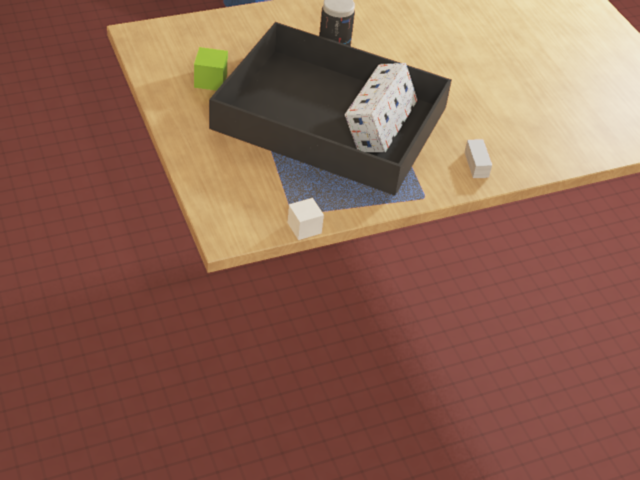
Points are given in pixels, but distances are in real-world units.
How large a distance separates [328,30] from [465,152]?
39.9 cm

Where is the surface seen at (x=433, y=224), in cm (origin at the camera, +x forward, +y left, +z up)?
(322.9, -34.3, 4.7)

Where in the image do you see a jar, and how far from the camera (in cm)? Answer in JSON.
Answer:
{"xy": [337, 20], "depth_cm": 222.6}

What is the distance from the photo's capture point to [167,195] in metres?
3.223

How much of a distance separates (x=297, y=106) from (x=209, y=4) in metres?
1.867

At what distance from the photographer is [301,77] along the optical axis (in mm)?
2260

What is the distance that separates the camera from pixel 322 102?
220.8 cm

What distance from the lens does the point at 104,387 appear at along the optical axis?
2725 mm

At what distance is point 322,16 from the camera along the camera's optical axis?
2.244 meters

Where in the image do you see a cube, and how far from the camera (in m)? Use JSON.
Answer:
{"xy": [305, 219], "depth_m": 1.908}

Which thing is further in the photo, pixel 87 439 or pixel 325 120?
pixel 87 439

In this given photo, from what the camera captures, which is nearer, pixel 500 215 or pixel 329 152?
pixel 329 152

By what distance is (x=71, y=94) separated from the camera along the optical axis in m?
3.511

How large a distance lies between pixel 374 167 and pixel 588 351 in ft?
3.958

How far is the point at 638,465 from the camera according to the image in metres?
2.693

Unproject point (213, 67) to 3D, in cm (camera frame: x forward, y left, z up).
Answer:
(217.1, 21.7, 35.1)

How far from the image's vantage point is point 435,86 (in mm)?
2201

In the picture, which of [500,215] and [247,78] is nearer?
[247,78]

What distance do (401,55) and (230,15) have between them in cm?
39.7
